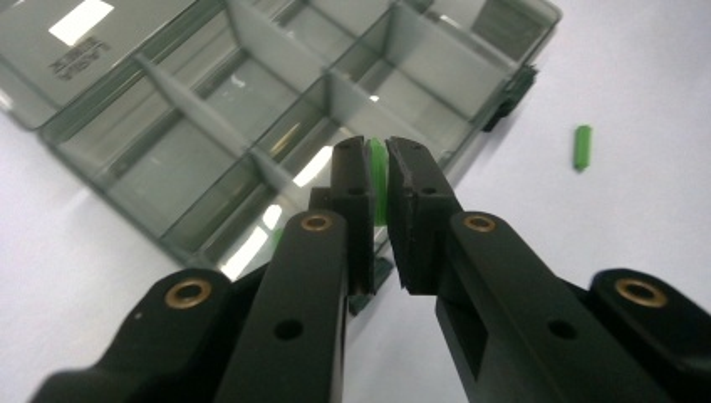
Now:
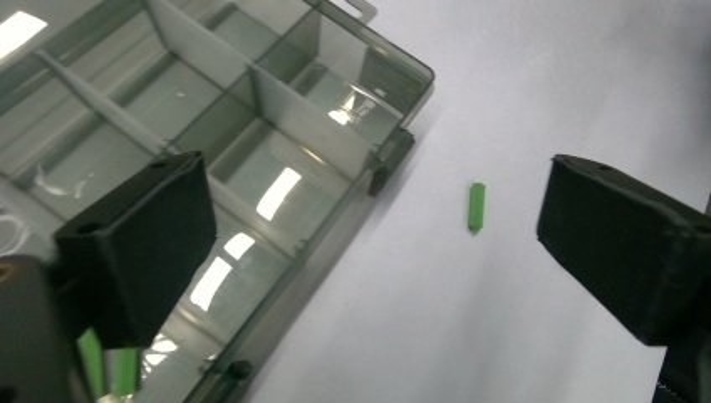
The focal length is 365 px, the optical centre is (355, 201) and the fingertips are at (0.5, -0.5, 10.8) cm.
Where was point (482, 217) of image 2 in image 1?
[588, 157]
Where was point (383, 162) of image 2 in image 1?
[510, 93]
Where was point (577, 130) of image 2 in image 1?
[684, 81]
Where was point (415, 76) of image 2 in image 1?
[537, 18]
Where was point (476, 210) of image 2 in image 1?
[582, 150]
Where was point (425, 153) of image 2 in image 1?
[532, 98]
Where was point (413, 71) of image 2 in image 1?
[536, 13]
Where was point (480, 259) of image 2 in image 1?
[585, 194]
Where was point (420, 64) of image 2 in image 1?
[545, 5]
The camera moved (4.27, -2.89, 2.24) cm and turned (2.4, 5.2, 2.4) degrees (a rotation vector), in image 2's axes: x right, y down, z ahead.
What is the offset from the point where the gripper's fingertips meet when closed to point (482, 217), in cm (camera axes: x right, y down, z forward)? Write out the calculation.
Match in image 1: (588, 157)
Lens distortion: small
With the camera's turn undone = (588, 157) rotated by (-2.4, -5.2, -2.4) degrees = (541, 166)
Parallax in x = 541 − 482 = 59 px
Pixels from centre = 541 − 355 = 186 px
Depth = (focal length × move right − pixels from centre × move ahead) / parallax = (365 × 4.27 − 186 × 2.24) / 59 = (1558.55 − 416.64) / 59 = 1141.91 / 59 = 19.4 cm
Right of the camera = (x − centre x) × depth / focal length = (482 − 355) × 19.4 / 365 = 6.8 cm
Down from the camera = (y − centre y) × depth / focal length = (217 − 201) × 19.4 / 365 = 0.9 cm
Offset = (right, down, depth) − fingertips = (6.8, 0.9, 19.4) − (0.5, -0.5, 10.8) = (6.3, 1.4, 8.6) cm
Is that point where the fingertips would close? no
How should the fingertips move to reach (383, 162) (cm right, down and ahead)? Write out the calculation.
Match in image 1: (510, 93)
Lens distortion: small
With the camera's turn undone = (510, 93) rotated by (-2.4, -5.2, -2.4) degrees = (467, 107)
Parallax in x = 467 − 383 = 84 px
Pixels from centre = 467 − 355 = 112 px
Depth = (focal length × move right − pixels from centre × move ahead) / parallax = (365 × 4.27 − 112 × 2.24) / 84 = (1558.55 − 250.88) / 84 = 1307.67 / 84 = 15.6 cm
Right of the camera = (x − centre x) × depth / focal length = (383 − 355) × 15.6 / 365 = 1.2 cm
Down from the camera = (y − centre y) × depth / focal length = (162 − 201) × 15.6 / 365 = -1.7 cm
Offset = (right, down, depth) − fingertips = (1.2, -1.7, 15.6) − (0.5, -0.5, 10.8) = (0.7, -1.2, 4.8) cm
Is that point where the fingertips would close? no
